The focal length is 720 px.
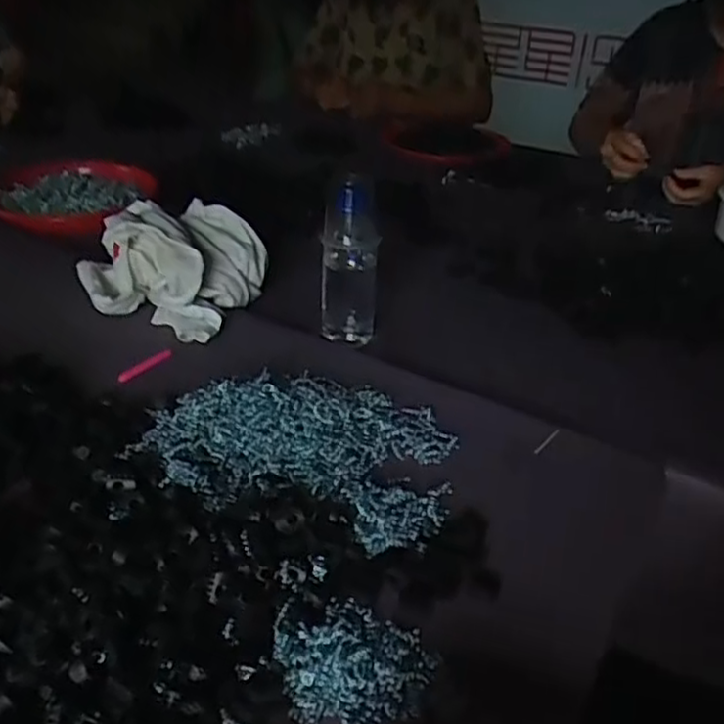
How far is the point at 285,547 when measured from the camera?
0.501m

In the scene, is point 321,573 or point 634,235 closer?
point 321,573

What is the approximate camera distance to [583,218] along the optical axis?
3.736 ft

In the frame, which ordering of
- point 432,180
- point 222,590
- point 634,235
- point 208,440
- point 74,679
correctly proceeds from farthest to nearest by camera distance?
point 432,180 → point 634,235 → point 208,440 → point 222,590 → point 74,679

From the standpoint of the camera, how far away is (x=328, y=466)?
58.4 centimetres

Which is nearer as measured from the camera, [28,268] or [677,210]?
[28,268]

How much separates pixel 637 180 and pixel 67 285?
3.183ft

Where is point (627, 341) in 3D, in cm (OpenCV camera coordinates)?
(31.4, -2.4, 84.6)

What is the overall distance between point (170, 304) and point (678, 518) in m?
0.553

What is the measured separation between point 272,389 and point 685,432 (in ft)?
1.714

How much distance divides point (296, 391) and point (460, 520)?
7.79 inches

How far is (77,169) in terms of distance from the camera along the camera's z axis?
46.65 inches

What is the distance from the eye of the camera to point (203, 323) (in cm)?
77.1

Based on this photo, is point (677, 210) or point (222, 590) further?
point (677, 210)

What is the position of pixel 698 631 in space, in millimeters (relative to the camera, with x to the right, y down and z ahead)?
(307, 246, 655)

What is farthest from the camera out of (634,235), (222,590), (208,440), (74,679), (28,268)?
(634,235)

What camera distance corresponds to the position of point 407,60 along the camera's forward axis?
174.5cm

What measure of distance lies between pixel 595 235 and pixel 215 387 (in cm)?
70.4

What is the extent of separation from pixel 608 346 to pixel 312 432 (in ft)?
1.341

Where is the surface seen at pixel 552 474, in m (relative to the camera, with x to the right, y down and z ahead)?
(0.171, 0.101, 0.645)

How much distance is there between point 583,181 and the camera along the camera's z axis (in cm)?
128.1

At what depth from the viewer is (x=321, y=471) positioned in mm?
578

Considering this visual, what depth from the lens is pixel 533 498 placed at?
0.653 meters
